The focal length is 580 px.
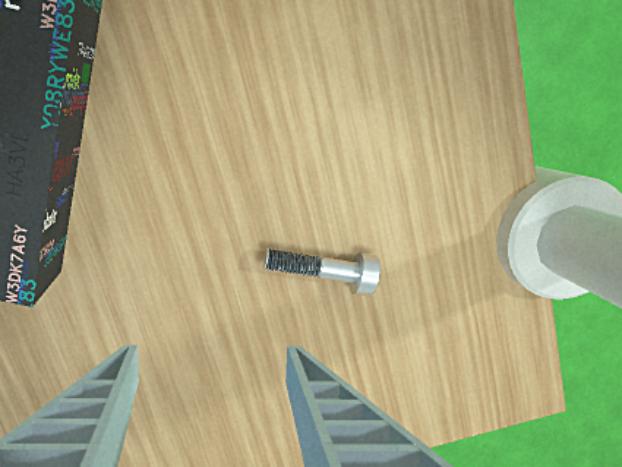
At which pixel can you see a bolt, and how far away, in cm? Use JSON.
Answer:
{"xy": [330, 268], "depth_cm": 41.5}

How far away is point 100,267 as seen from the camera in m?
0.41

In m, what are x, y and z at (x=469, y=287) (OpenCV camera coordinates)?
(0.117, 0.043, 0.462)

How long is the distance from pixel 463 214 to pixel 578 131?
3.041 feet

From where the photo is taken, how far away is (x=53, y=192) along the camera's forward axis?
1.078 ft

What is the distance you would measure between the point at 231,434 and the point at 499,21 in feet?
1.17

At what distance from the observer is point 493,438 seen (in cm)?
139.6

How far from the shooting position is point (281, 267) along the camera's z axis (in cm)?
41.1

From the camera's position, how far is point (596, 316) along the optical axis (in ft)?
4.48

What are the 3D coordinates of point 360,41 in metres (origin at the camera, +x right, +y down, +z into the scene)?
(0.031, -0.126, 0.407)

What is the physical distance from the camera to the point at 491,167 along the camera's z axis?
444 mm

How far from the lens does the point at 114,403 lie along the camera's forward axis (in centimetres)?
10.8

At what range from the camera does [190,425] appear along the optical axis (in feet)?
1.47
